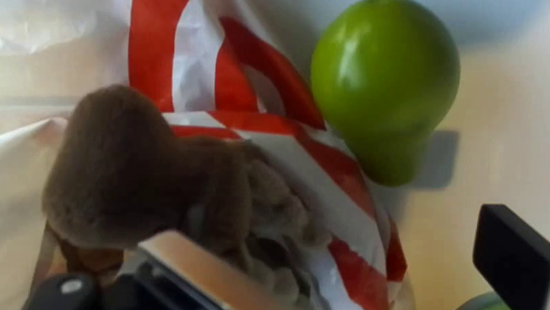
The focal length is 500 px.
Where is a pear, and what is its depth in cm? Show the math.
Location: (388, 74)
Endpoints: (347, 146), (420, 4)
Size in pixels = sqrt((420 - 347)^2 + (146 - 4)^2) = 160 px
True size ≈ 6.9 cm
Depth = focal length * true size / size in pixels = 500 * 6.9 / 160 = 21.6 cm
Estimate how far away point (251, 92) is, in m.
0.224
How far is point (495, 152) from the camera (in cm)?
27.4
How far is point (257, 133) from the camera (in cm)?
20.0
